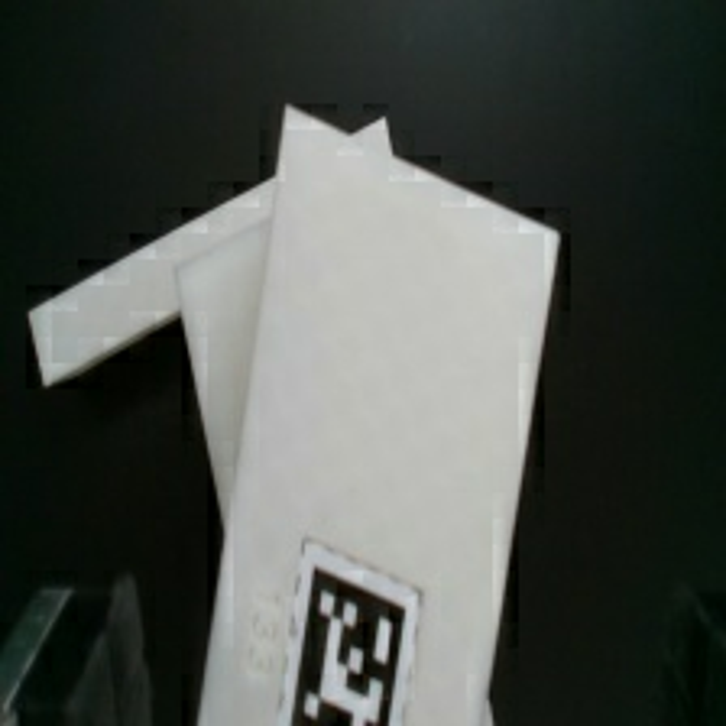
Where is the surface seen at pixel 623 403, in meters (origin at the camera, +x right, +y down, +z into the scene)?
(0.143, 0.015, 0.288)

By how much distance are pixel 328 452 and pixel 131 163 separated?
0.660 ft

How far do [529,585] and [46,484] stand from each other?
257 mm

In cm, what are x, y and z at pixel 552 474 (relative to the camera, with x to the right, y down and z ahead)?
(10.3, 3.7, 28.6)

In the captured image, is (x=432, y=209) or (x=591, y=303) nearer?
(x=432, y=209)

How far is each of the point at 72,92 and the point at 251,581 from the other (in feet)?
0.715

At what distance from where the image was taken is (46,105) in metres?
0.255

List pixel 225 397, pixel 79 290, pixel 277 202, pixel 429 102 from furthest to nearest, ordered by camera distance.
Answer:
1. pixel 429 102
2. pixel 79 290
3. pixel 225 397
4. pixel 277 202

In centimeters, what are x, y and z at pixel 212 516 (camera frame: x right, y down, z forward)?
(-8.2, 4.7, 27.0)

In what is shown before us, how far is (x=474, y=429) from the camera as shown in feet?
0.351

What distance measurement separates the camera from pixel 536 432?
0.932ft

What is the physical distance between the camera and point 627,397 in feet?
0.944

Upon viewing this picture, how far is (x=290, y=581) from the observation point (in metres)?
0.107

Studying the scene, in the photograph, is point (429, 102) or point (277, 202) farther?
point (429, 102)

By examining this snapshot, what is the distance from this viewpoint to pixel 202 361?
135 mm

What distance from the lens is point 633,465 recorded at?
0.289 meters

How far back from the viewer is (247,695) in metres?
0.107

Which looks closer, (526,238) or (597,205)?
(526,238)

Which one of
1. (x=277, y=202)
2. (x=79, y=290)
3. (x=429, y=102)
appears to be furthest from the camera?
(x=429, y=102)

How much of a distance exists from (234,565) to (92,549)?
0.652 feet

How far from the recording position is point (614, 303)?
0.936 ft

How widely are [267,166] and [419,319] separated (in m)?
0.181

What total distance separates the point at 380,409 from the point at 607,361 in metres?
0.222
